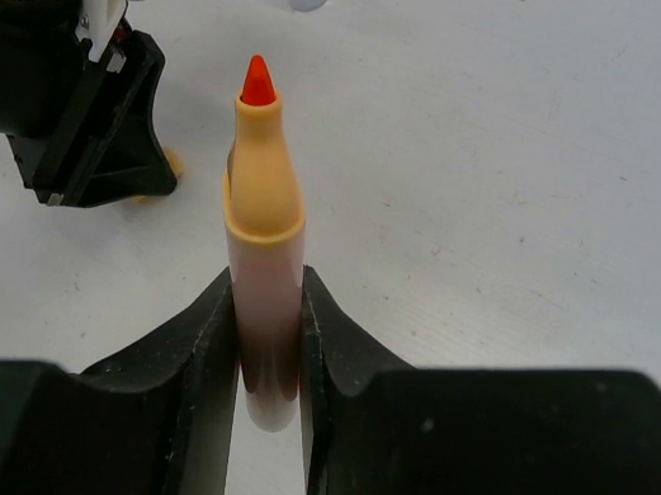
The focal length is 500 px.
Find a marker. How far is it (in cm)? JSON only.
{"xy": [264, 212], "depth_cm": 8.6}
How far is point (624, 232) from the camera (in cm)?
26.7
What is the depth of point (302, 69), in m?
0.355
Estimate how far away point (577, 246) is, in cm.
26.9
